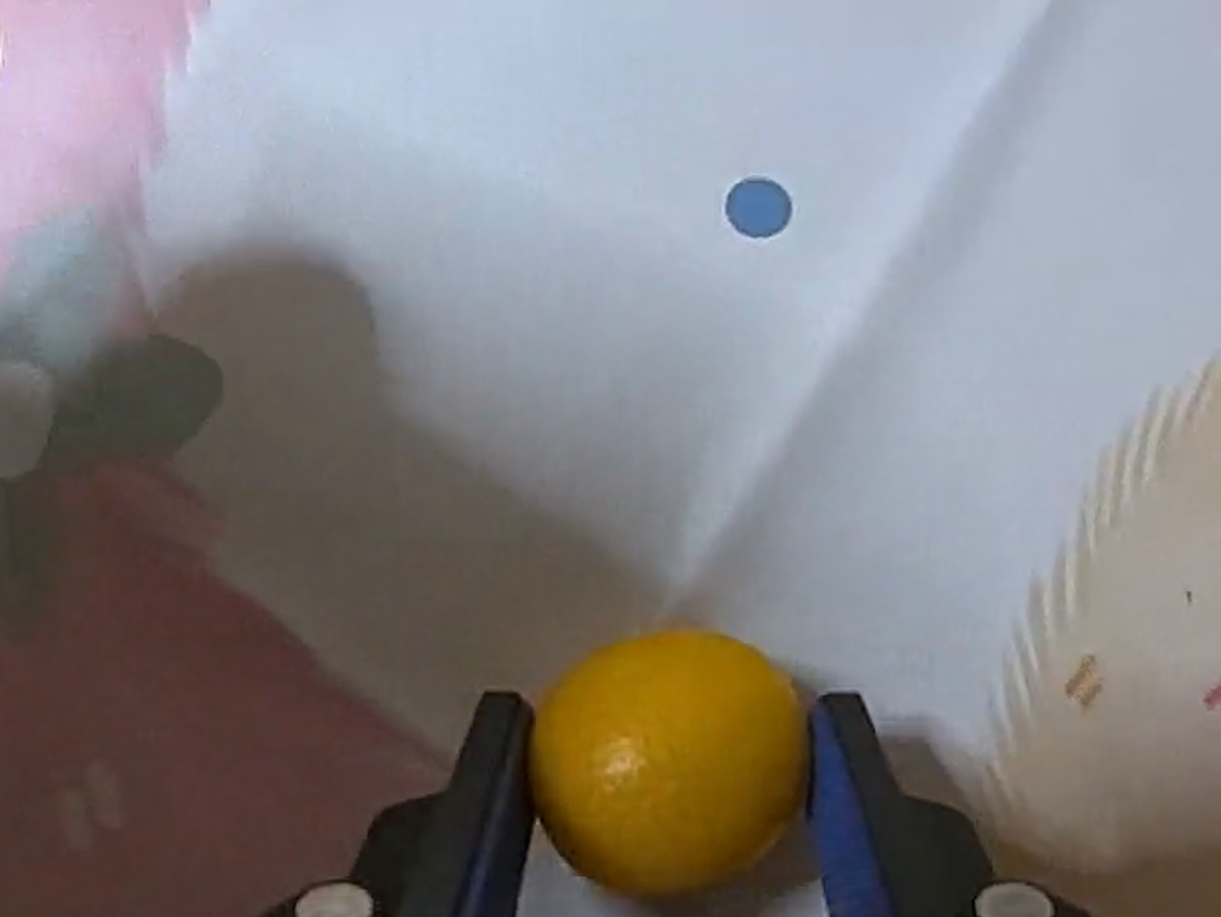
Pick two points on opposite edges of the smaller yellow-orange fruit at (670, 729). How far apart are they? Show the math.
Physical span ≈ 3.2 cm
Endpoints: (670, 632), (670, 898)
Span in the image = 898 − 632 = 266 px
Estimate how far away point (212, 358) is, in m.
0.15
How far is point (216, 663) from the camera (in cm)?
14.3
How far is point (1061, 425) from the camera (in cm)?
15.0
